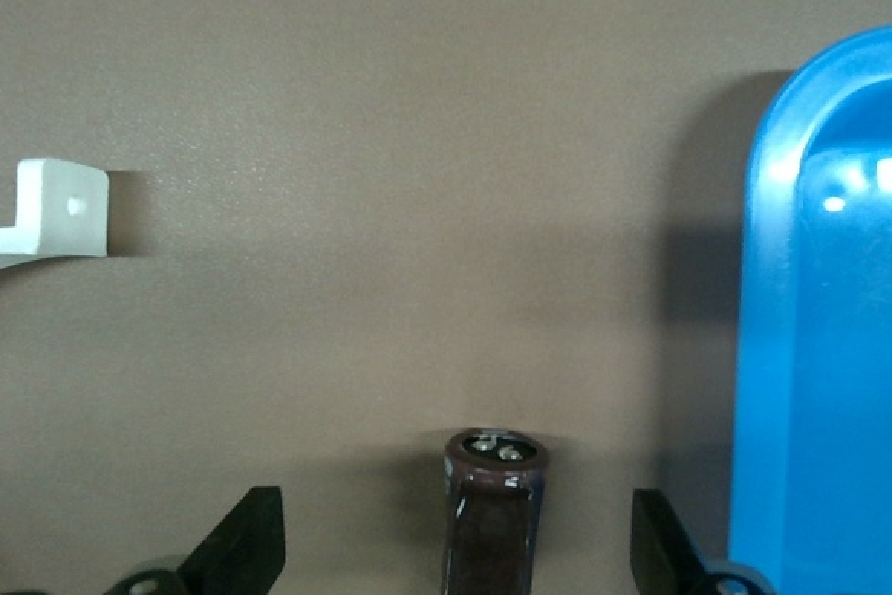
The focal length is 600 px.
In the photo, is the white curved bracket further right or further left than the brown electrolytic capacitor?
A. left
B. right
A
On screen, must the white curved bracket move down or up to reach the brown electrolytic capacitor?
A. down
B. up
A
